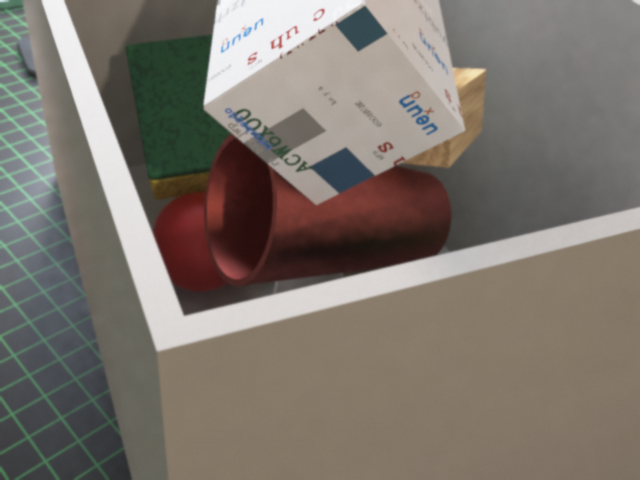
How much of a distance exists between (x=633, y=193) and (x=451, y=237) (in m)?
0.17

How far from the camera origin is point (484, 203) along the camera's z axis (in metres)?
0.45

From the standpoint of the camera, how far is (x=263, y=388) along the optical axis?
0.526 feet

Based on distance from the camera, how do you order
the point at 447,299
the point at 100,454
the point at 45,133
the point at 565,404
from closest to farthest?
the point at 447,299 → the point at 565,404 → the point at 100,454 → the point at 45,133

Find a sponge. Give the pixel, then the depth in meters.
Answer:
[175, 113], 0.425 meters

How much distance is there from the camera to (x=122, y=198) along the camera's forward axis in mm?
173

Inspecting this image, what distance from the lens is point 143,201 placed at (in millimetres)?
516

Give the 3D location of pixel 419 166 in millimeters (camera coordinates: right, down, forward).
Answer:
(75, -56, 521)

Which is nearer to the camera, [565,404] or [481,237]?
[565,404]

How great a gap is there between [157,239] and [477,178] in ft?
0.69

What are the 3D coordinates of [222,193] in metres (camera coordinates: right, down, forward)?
(-0.047, -0.022, 0.331)

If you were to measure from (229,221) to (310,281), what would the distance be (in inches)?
3.60

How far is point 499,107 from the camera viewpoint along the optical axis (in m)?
0.42

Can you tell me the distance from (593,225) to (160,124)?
300 mm

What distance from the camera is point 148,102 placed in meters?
0.42

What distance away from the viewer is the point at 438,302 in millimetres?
167

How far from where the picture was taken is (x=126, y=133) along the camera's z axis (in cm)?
52.7

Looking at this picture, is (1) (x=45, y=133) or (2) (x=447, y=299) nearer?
(2) (x=447, y=299)
